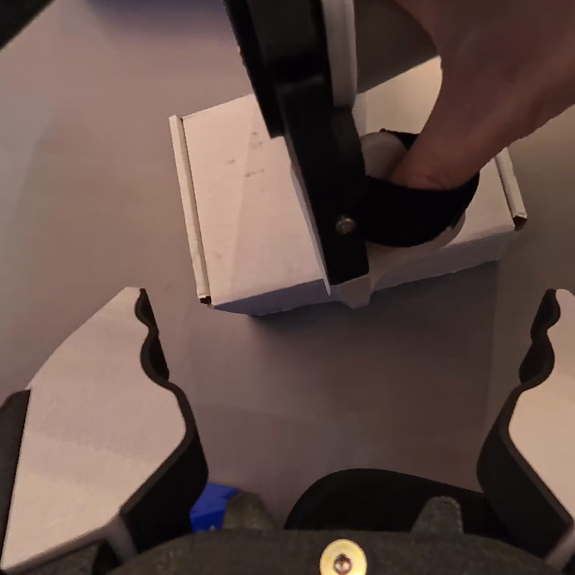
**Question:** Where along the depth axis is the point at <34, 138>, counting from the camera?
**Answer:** 340 millimetres

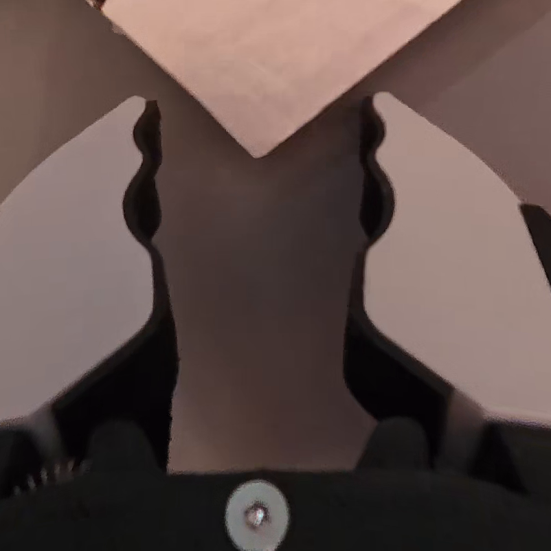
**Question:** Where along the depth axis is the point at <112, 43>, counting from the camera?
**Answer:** 178 millimetres

